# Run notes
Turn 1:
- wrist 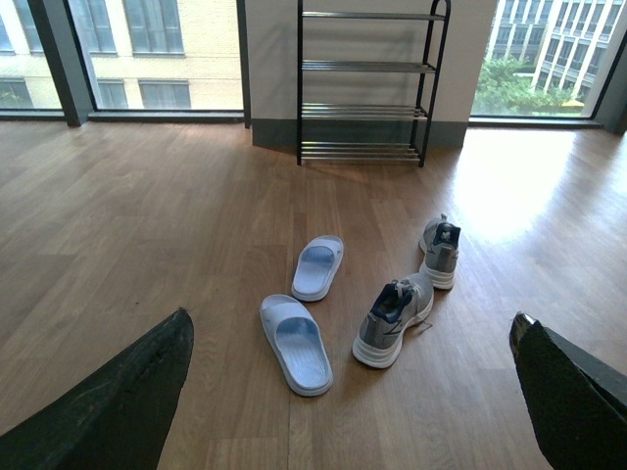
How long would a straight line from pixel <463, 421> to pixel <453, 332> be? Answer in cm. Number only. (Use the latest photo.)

19.2

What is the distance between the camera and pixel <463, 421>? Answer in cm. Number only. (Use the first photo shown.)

62.7

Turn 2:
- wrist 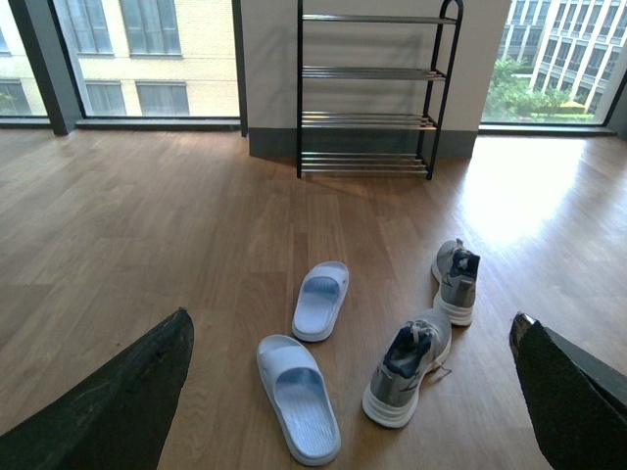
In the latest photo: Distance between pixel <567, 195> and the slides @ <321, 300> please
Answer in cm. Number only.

102.0

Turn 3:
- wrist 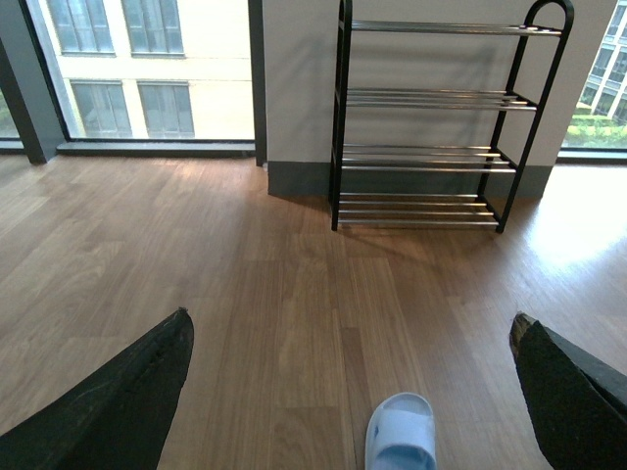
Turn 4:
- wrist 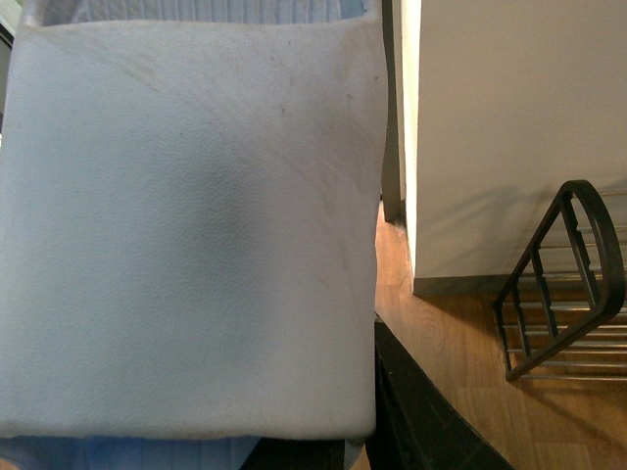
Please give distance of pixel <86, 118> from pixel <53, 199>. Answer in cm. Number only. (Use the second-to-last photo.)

54.5

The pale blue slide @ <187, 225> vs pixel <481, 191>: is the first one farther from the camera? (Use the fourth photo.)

no

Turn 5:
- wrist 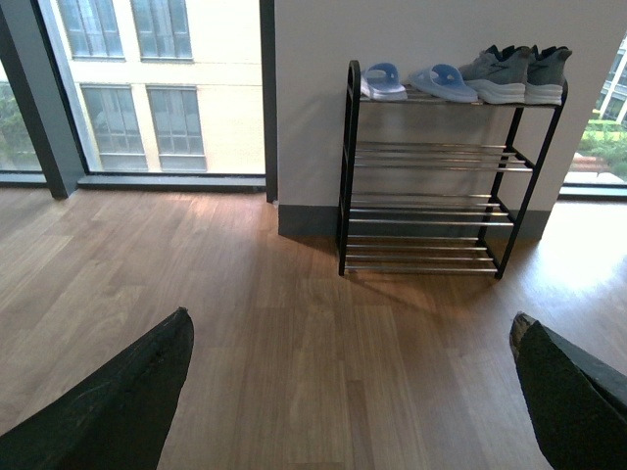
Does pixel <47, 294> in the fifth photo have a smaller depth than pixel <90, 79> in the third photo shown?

yes

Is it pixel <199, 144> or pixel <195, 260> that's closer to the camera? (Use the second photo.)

pixel <195, 260>

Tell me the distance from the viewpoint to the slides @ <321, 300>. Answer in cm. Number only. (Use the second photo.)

81.3

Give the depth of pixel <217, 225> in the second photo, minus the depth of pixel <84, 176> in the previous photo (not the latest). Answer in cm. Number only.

106.2

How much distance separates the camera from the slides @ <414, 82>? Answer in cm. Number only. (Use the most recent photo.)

95.8

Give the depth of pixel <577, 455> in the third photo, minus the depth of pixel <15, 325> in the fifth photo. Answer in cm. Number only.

-94.5

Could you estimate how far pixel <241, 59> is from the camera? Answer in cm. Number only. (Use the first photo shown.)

179.3

